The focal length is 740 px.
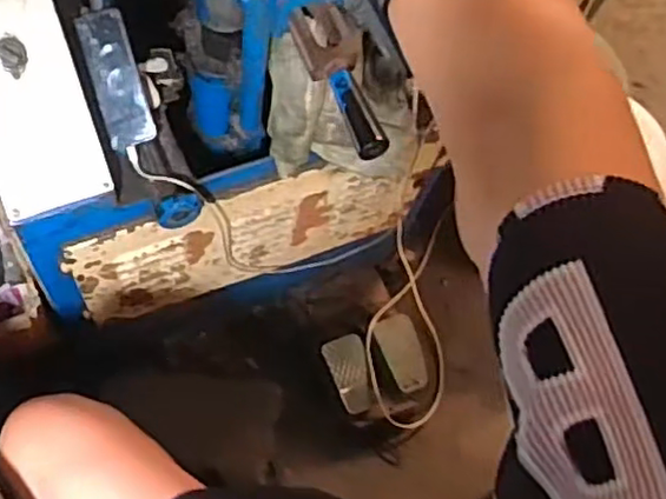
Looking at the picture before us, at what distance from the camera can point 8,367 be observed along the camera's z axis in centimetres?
107.8

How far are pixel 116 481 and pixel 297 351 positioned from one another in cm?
83.5

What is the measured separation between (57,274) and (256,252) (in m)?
0.323

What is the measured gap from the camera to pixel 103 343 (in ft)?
4.844

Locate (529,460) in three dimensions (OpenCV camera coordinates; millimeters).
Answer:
(66, 72, 262)

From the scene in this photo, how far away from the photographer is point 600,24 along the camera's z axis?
1.971m

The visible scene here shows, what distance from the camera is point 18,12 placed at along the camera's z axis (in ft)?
2.566

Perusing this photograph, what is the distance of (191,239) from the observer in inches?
41.04

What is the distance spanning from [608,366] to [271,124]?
762 millimetres

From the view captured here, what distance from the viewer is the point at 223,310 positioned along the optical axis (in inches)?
57.84

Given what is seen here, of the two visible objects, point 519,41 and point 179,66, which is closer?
point 519,41

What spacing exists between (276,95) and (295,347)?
605 mm

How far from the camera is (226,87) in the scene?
98.7 cm

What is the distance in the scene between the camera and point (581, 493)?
0.247m

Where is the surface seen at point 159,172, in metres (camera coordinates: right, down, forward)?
(-0.219, -0.097, 0.919)

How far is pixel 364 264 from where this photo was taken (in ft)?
5.033

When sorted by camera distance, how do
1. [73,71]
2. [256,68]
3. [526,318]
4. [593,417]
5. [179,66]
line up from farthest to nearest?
[179,66] > [256,68] > [73,71] > [526,318] > [593,417]

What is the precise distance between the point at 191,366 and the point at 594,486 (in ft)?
4.270

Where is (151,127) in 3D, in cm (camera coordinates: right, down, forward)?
(-22.9, -15.3, 91.7)

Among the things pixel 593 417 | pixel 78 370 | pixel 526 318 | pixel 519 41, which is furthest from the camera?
pixel 78 370

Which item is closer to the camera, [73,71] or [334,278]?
[73,71]

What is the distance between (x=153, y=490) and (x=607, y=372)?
1.429 feet

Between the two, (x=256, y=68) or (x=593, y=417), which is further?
(x=256, y=68)
